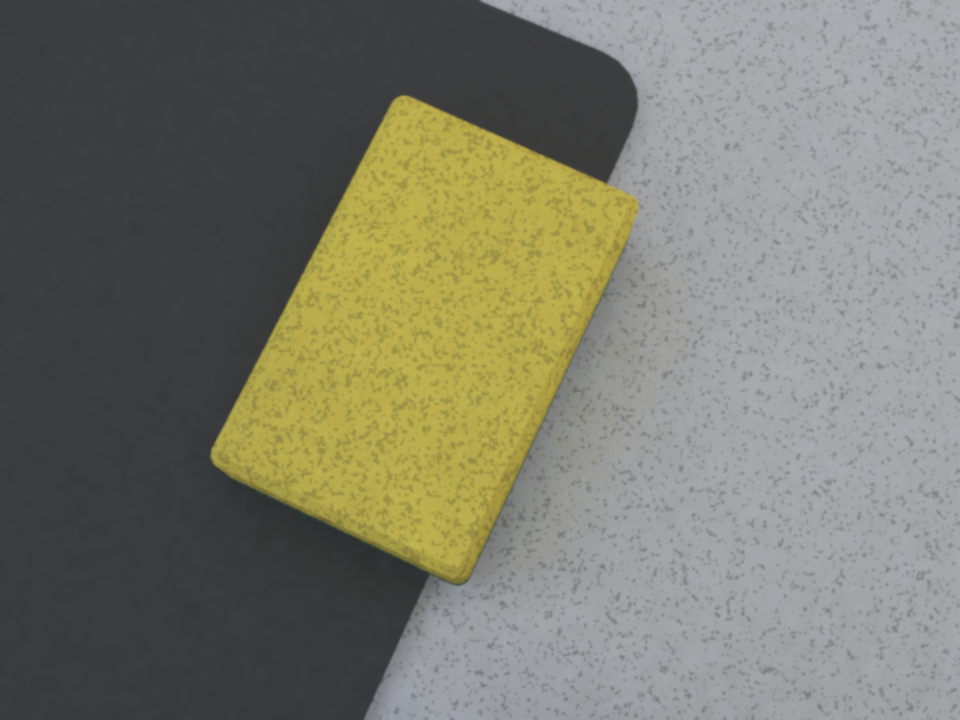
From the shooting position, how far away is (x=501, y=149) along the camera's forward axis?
287mm

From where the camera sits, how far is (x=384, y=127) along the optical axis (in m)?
0.289

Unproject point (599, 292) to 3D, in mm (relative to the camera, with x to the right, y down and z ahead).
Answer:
(24, -14, 282)

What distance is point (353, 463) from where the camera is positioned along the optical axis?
273 millimetres

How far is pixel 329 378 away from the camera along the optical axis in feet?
0.907

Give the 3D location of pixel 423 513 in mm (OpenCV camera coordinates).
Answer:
(-11, 30, 270)

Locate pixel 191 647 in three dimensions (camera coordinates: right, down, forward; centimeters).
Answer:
(-6.0, 5.9, 28.8)

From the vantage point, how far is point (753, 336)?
1.003ft

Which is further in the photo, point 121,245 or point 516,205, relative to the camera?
point 121,245

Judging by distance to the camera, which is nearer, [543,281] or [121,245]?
[543,281]

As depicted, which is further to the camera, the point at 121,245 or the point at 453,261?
the point at 121,245

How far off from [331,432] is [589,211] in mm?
69

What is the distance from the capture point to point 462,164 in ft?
0.939

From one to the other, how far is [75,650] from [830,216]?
18.8 centimetres

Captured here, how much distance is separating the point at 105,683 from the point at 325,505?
0.206ft

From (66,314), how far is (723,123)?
15.3cm

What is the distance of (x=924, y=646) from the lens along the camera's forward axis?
291 mm

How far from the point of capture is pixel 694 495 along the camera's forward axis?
0.977 ft

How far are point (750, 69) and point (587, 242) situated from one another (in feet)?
0.228

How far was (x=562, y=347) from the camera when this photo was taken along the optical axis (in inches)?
10.94

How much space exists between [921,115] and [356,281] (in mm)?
136
